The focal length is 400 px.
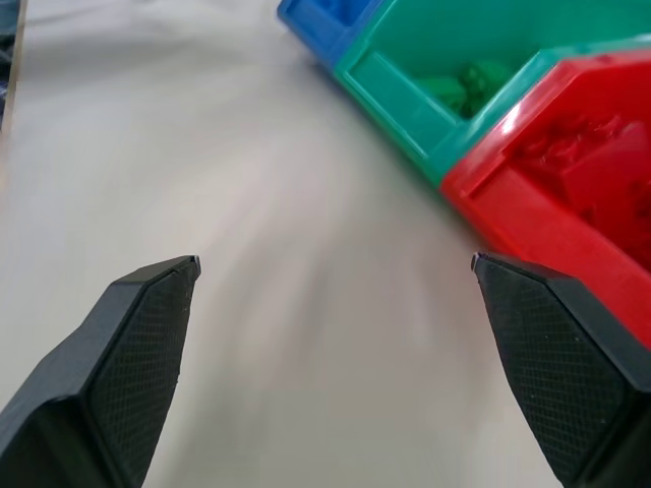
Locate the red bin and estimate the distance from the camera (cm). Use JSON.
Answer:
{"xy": [571, 183], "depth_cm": 15.5}

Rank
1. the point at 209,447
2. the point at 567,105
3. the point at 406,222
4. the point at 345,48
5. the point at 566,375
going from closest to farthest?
1. the point at 566,375
2. the point at 209,447
3. the point at 567,105
4. the point at 406,222
5. the point at 345,48

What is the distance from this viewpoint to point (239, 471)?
113 millimetres

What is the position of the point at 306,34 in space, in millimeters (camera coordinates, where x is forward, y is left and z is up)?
(285, 10, 148)

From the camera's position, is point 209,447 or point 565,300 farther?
point 209,447

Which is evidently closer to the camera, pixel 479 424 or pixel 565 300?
pixel 565 300

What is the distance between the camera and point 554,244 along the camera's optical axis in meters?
0.15

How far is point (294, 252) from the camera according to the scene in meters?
0.18

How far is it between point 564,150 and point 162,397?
0.16 m

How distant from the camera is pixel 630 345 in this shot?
61 mm

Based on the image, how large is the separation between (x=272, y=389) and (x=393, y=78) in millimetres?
171

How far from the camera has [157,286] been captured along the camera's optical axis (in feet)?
0.25

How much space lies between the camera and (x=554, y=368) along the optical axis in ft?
0.23

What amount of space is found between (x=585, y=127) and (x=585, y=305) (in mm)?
129

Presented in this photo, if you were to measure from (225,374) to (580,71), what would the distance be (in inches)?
6.78

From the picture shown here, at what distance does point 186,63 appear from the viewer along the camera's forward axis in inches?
12.77

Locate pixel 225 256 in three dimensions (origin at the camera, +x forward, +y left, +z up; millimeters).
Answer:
(178, 42, -7)

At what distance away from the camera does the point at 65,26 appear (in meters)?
0.37

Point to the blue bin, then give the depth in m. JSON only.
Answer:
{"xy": [326, 21], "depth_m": 0.271}
